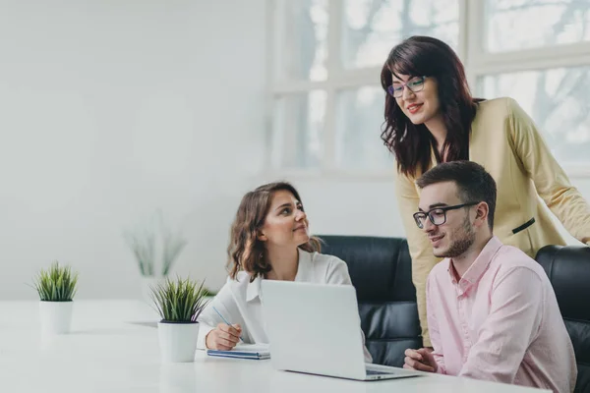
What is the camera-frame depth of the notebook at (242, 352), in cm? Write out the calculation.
Edge pixels: (206, 350), (270, 352)
Real size across the view ≈ 17.5 cm
Size in pixels = √((270 − 206)² + (352 − 350)²) = 64 px
Focal length ≈ 930 px
Depth = focal length × real size / size in pixels = 930 × 17.5 / 64 = 254.3 cm
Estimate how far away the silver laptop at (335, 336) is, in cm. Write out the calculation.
Edge pixels: (272, 362), (419, 372)
Real size across the view ≈ 35.3 cm
Size in pixels = √((419 − 272)² + (372 − 362)²) = 147 px
Depth = focal length × real size / size in pixels = 930 × 35.3 / 147 = 223.3 cm
